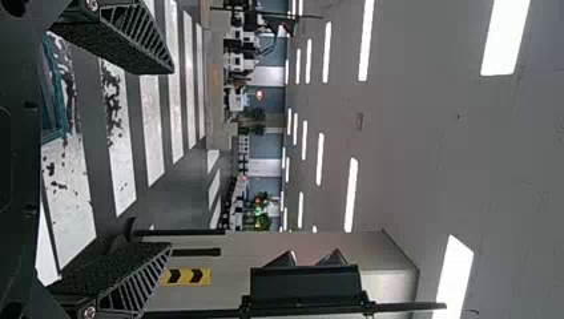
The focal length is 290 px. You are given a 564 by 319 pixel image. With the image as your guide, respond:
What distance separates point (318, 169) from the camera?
6893 millimetres

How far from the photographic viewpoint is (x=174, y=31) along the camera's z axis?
13.209 feet

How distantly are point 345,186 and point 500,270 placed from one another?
3.094 m

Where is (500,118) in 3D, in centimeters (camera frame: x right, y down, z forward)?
(135.4, -24.3, 177.0)

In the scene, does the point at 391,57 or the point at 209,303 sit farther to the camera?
the point at 391,57

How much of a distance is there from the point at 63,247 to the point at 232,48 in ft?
26.453

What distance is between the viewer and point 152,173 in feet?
10.780

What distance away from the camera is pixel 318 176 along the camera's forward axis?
22.613 ft

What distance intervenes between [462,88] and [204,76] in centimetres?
516.9

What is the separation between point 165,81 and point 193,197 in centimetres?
242.7

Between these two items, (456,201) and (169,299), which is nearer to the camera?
(456,201)

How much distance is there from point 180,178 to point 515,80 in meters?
4.137

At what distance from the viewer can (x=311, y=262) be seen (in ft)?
8.998

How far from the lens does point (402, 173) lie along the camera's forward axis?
2.979 metres

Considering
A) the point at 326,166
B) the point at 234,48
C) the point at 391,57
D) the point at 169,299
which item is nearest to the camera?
the point at 169,299

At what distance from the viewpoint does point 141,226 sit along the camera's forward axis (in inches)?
117.97

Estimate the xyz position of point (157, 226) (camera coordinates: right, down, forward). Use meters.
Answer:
(-1.507, 0.831, 3.478)

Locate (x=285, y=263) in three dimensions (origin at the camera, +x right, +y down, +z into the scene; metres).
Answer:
(0.022, 0.731, 1.988)

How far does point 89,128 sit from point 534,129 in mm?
2792

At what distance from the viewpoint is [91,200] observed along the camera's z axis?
2076 millimetres

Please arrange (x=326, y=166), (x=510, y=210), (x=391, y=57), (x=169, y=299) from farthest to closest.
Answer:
(x=326, y=166)
(x=391, y=57)
(x=169, y=299)
(x=510, y=210)

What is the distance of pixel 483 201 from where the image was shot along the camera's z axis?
1.897 meters

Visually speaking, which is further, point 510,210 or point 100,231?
point 100,231
